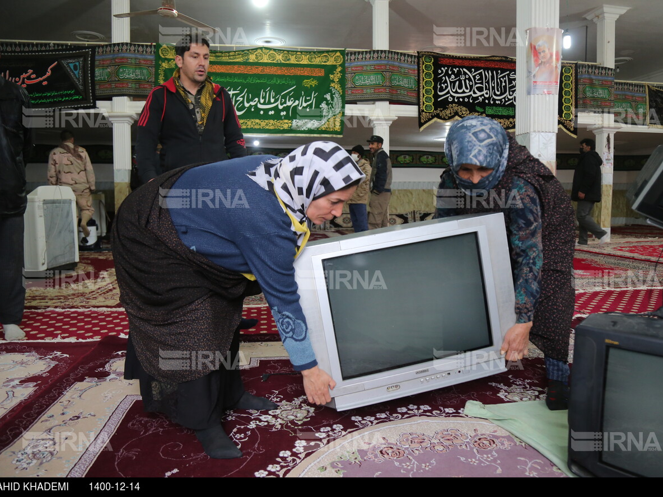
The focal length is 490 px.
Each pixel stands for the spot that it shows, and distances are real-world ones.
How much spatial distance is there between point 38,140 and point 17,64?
5061mm

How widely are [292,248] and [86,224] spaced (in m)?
6.50

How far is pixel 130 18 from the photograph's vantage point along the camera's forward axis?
314 inches

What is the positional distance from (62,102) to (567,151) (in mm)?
12563

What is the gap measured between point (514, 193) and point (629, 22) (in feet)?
30.2

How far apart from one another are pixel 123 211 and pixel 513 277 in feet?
4.23

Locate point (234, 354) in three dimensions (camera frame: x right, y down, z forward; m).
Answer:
(-0.34, 0.37, 1.69)

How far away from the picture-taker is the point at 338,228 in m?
11.4

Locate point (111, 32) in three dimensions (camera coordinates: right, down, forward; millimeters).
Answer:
(-3716, -3652, 8259)

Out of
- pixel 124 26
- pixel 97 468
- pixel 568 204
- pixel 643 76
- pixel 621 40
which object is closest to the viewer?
pixel 97 468

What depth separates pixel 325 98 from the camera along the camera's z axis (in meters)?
7.64

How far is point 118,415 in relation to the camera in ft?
5.29

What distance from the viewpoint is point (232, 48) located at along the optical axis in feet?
25.0

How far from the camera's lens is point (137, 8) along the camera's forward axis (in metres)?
8.12

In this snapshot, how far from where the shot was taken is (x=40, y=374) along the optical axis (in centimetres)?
201

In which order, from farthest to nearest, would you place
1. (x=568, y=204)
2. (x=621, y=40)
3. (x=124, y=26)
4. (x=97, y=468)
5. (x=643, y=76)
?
(x=643, y=76) → (x=621, y=40) → (x=124, y=26) → (x=568, y=204) → (x=97, y=468)

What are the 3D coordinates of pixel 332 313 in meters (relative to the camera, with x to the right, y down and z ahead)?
(0.00, 0.20, 1.46)

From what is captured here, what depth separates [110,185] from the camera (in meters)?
12.5

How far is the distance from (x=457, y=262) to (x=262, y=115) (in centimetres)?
656

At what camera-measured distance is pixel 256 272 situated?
4.18 ft

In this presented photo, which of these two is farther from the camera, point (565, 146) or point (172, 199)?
point (565, 146)

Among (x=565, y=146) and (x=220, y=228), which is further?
(x=565, y=146)

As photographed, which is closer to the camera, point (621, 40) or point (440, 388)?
point (440, 388)
